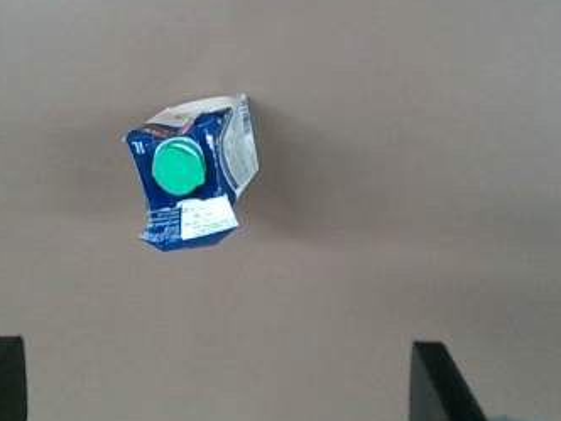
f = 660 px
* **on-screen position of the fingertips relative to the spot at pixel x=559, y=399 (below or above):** above
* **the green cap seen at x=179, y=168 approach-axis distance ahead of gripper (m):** 0.25
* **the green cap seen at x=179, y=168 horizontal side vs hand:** left
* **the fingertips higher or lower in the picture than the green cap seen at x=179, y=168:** lower
